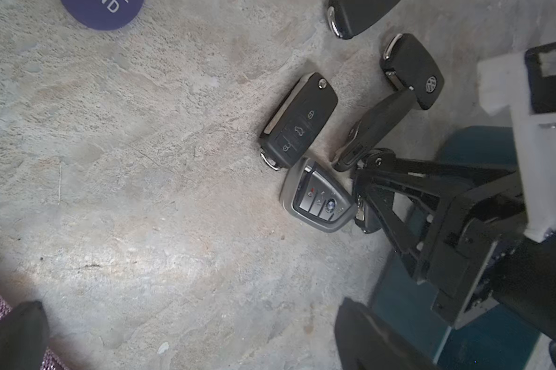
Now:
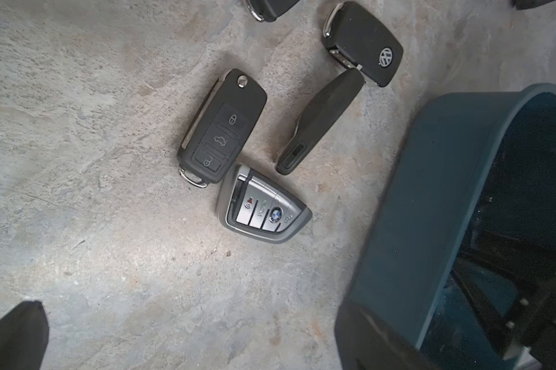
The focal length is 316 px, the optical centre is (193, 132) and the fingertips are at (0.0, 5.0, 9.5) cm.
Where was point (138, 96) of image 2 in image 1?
[236, 83]
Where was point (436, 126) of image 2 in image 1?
[462, 152]
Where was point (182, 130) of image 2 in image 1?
[264, 119]
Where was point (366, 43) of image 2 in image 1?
[418, 70]
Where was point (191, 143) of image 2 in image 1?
[275, 129]
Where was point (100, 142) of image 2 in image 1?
[201, 117]
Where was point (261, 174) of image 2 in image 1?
[322, 168]
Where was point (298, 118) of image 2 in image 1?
[355, 125]
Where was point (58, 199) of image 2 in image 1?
[161, 160]
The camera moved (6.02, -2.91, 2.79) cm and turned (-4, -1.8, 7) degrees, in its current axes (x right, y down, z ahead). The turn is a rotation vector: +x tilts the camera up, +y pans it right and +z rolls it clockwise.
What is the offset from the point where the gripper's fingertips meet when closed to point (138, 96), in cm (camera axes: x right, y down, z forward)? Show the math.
Match in image 1: (236, 83)
Lens distortion: small
Without the rotation = (236, 83) rotated by (4, 1.8, -7) degrees = (239, 54)
Disparity in x = 239 - 138 = 101 px
Pixels from centre = 239 - 193 = 46 px
Depth = (focal length * move right - pixels from centre * move ahead) / disparity = (316 * 6.02 - 46 * 2.79) / 101 = (1902.32 - 128.34) / 101 = 1773.98 / 101 = 17.6 cm
Right of the camera = (x - centre x) * depth / focal length = (138 - 193) * 17.6 / 316 = -3.1 cm
Down from the camera = (y - centre y) * depth / focal length = (96 - 132) * 17.6 / 316 = -2.0 cm
From the fingertips = (right, down, depth) - fingertips = (-3.1, -2.0, 17.6) - (0.0, 5.0, 9.5) = (-3.1, -7.0, 8.1) cm
Would closing now pinch that exact spot? no
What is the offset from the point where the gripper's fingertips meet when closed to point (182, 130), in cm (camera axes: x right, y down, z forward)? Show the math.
Match in image 1: (264, 119)
Lens distortion: small
Without the rotation = (264, 119) rotated by (4, 1.8, -7) degrees = (271, 87)
Disparity in x = 271 - 182 = 89 px
Pixels from centre = 271 - 193 = 78 px
Depth = (focal length * move right - pixels from centre * move ahead) / disparity = (316 * 6.02 - 78 * 2.79) / 89 = (1902.32 - 217.62) / 89 = 1684.7 / 89 = 18.9 cm
Right of the camera = (x - centre x) * depth / focal length = (182 - 193) * 18.9 / 316 = -0.7 cm
Down from the camera = (y - centre y) * depth / focal length = (130 - 132) * 18.9 / 316 = -0.1 cm
From the fingertips = (right, down, depth) - fingertips = (-0.7, -0.1, 18.9) - (0.0, 5.0, 9.5) = (-0.7, -5.1, 9.4) cm
Would closing now pinch that exact spot? no
